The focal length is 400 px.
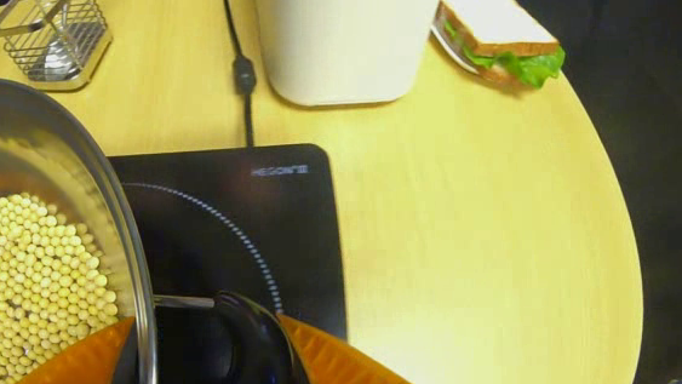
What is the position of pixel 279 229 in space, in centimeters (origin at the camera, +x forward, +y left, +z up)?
(21.9, 3.4, -2.4)

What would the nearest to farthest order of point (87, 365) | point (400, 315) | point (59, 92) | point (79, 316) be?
point (87, 365)
point (79, 316)
point (400, 315)
point (59, 92)

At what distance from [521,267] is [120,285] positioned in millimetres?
269

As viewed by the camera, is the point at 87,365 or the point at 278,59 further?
the point at 278,59

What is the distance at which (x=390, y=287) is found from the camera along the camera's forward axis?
0.852ft

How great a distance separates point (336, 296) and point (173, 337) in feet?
0.29

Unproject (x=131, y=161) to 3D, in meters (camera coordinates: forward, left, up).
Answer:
(0.232, 0.139, 0.022)

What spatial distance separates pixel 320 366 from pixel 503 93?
331mm

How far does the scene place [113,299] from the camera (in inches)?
5.76

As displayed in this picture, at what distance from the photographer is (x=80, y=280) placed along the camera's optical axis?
0.487ft

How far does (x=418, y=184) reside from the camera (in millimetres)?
297

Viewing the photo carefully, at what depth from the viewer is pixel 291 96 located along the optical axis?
0.991 feet

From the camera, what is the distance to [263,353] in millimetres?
109

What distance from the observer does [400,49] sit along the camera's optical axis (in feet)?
0.86

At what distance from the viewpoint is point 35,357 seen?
12.4 centimetres

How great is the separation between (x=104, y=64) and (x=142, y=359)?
14.62 inches

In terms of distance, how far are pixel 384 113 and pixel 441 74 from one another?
0.271ft

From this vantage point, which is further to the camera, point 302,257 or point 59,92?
point 59,92

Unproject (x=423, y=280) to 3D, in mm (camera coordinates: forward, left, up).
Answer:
(264, -61, -69)

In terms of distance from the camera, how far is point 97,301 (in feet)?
0.47

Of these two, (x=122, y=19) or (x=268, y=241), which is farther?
(x=122, y=19)

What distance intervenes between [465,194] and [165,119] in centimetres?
26.2

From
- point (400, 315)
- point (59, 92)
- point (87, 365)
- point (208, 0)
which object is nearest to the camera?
point (87, 365)
